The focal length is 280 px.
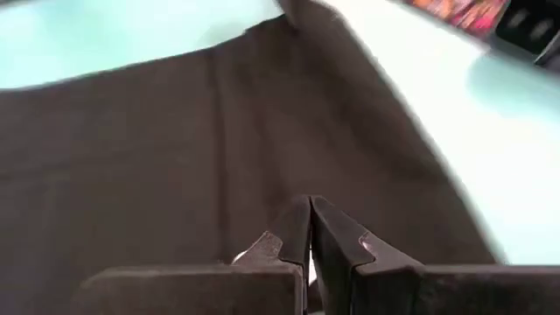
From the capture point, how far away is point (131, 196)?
175 mm

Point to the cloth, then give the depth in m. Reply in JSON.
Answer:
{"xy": [175, 157], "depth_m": 0.190}

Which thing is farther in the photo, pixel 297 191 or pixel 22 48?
pixel 22 48

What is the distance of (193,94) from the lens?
0.745 ft

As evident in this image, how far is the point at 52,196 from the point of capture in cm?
18.0

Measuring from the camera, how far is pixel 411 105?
21.0 cm

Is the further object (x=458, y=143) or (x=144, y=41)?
(x=144, y=41)

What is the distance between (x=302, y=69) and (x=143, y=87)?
0.133 metres

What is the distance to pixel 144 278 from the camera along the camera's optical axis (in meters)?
0.035

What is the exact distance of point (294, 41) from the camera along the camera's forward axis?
245mm

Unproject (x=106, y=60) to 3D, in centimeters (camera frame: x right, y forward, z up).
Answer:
(-17.6, 28.0, 9.9)

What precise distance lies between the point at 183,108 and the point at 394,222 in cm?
16.8

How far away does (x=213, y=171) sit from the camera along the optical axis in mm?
182

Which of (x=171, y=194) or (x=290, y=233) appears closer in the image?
(x=290, y=233)

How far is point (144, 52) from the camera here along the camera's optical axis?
28.7 cm

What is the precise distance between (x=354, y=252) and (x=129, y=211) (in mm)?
152

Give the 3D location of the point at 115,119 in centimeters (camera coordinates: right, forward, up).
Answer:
(-12.7, 21.5, 3.1)

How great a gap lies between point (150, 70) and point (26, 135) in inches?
4.13
